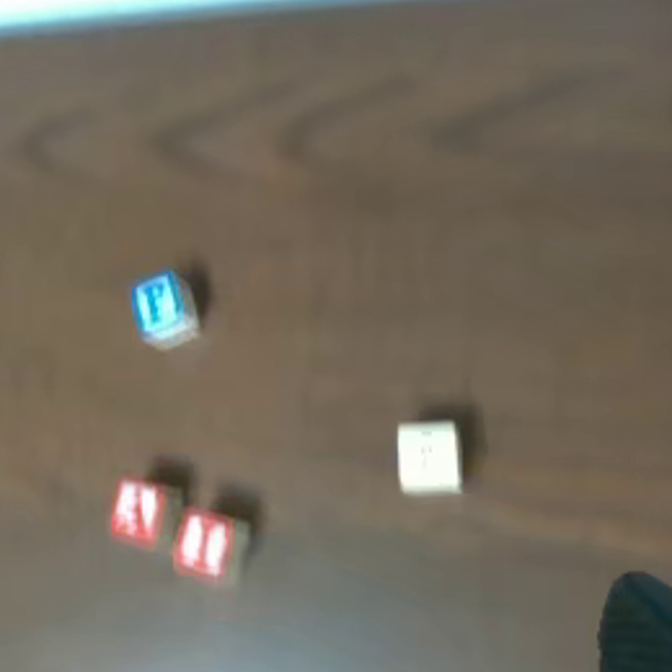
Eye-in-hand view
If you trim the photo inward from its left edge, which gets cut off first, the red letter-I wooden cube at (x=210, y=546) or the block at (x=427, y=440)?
the red letter-I wooden cube
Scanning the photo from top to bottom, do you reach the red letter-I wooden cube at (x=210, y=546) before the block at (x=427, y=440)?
no
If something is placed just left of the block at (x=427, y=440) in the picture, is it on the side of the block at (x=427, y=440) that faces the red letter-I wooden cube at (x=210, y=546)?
yes
